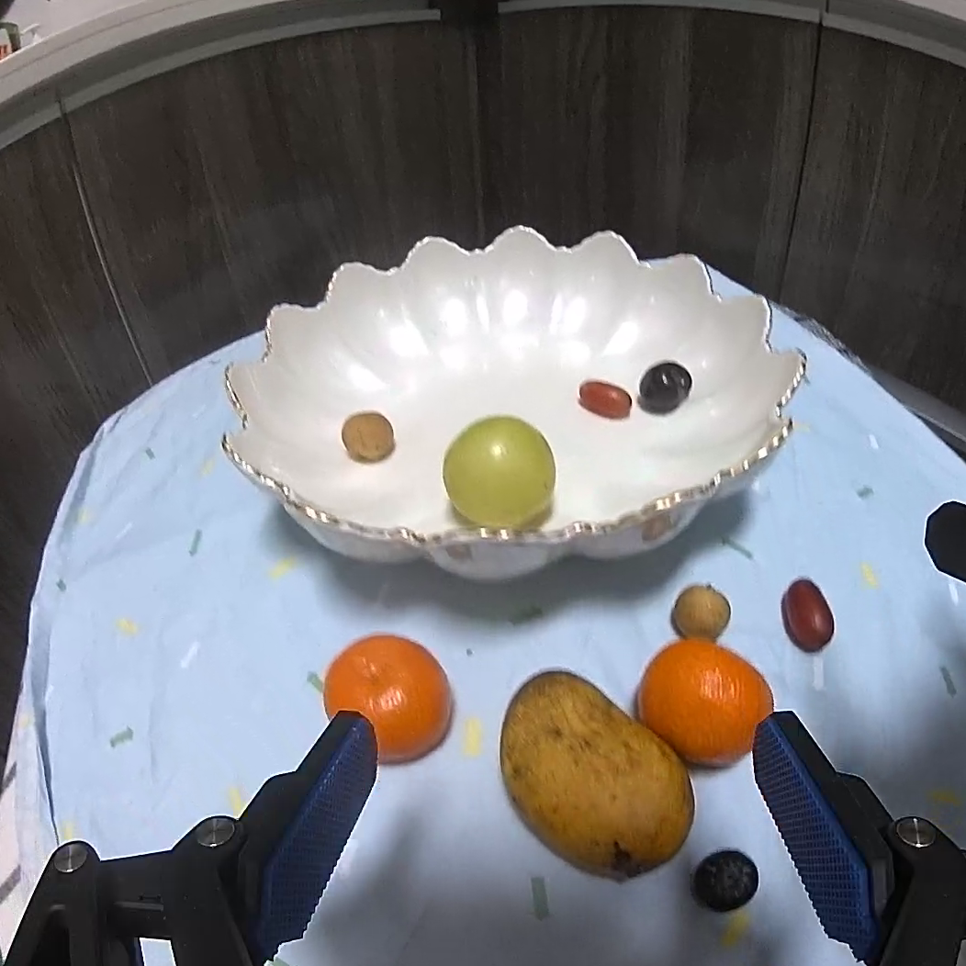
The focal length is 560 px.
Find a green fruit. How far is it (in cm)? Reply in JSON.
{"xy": [497, 463], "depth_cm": 22.2}
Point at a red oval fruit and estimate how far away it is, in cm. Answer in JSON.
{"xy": [808, 621], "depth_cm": 21.3}
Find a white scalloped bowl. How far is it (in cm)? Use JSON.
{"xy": [451, 339], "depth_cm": 34.3}
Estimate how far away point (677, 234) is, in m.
0.485
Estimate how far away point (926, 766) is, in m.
0.181
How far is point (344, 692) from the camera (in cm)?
17.4
